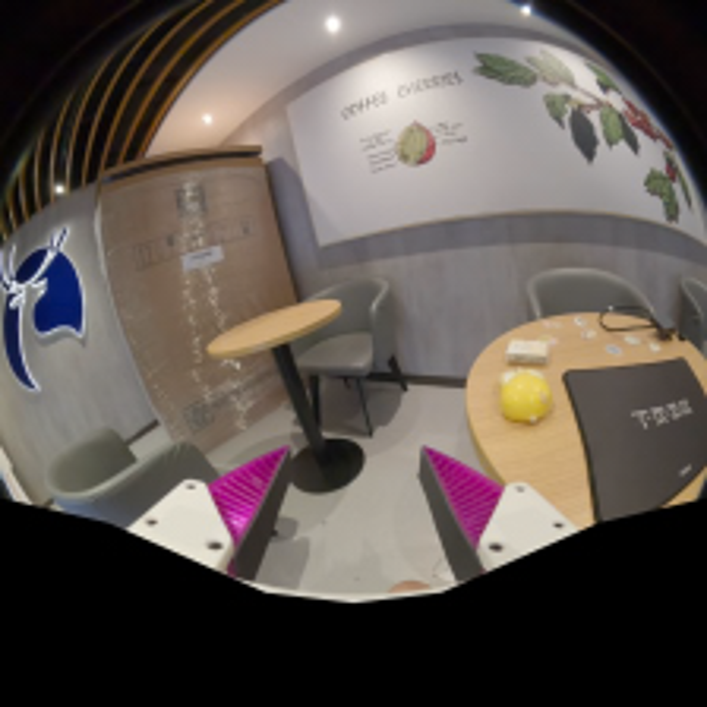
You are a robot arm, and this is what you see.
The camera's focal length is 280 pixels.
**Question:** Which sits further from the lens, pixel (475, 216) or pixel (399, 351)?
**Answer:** pixel (399, 351)

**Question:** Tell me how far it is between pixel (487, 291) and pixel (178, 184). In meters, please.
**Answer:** 1.93 m

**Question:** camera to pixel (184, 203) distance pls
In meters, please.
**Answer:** 1.25 m

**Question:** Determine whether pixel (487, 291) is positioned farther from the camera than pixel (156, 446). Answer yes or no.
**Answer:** no

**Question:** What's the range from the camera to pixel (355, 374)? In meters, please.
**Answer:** 1.37 m

